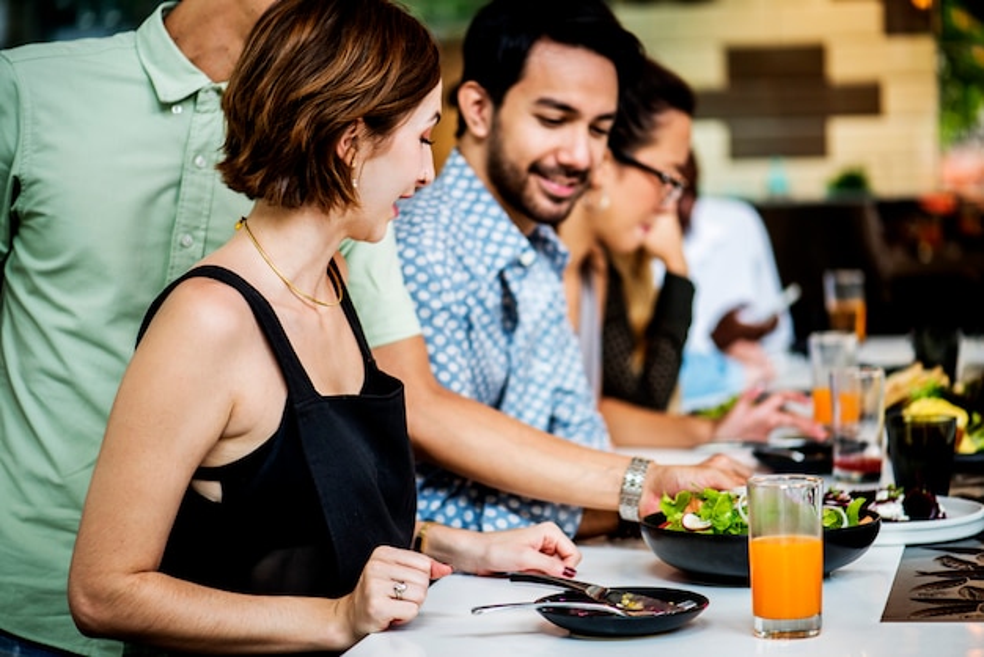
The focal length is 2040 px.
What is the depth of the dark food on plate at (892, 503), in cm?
227.2
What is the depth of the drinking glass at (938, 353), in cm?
340.2
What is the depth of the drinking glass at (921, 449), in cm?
244.3
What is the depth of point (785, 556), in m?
1.856
